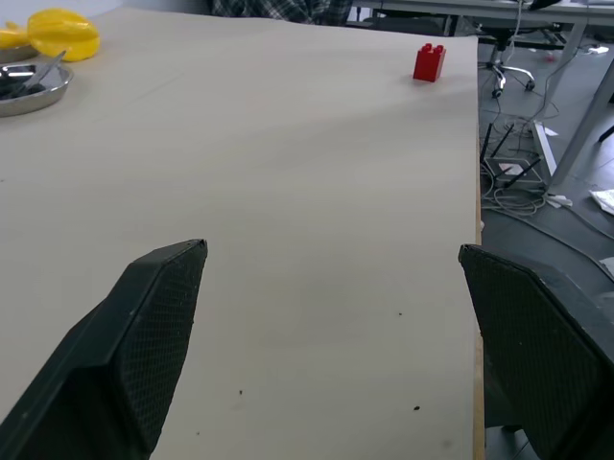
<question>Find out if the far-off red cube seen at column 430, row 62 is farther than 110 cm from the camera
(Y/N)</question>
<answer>N</answer>
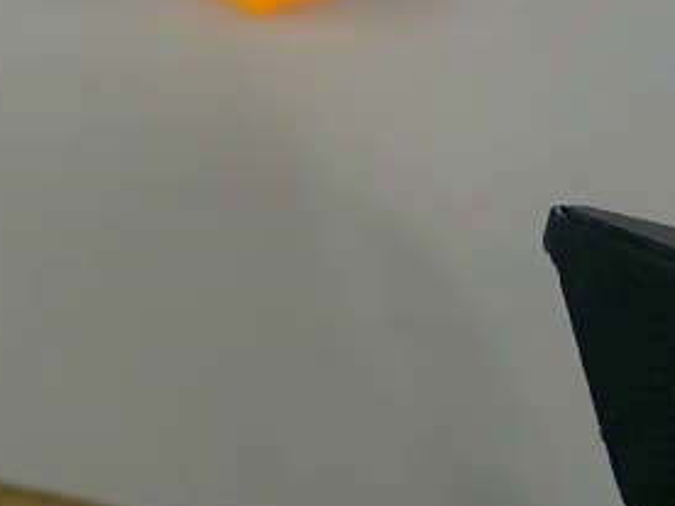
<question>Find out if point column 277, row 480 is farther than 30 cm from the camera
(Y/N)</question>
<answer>N</answer>
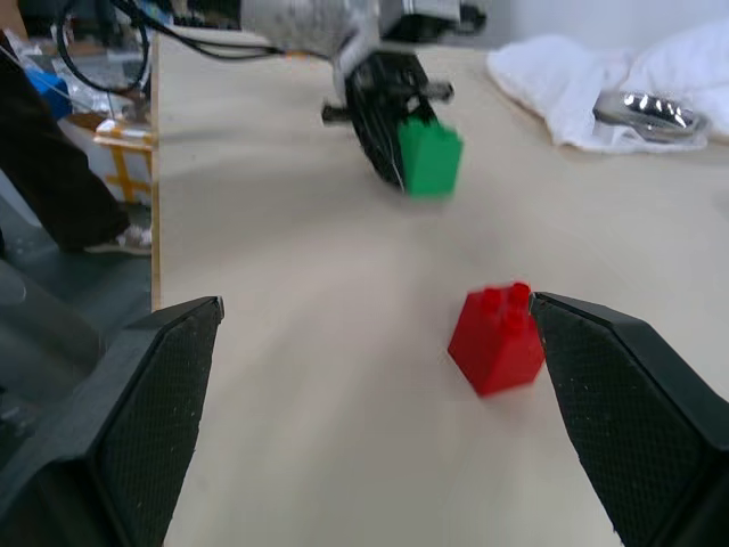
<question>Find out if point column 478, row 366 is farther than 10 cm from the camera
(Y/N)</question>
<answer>Y</answer>
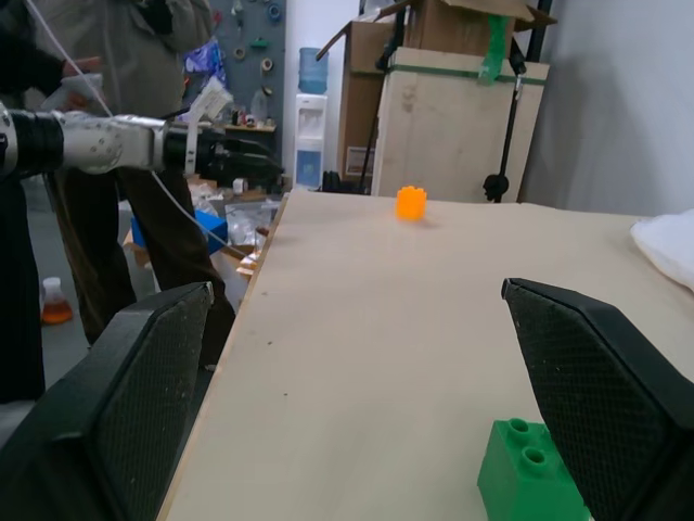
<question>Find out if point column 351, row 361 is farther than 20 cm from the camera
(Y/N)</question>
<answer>Y</answer>
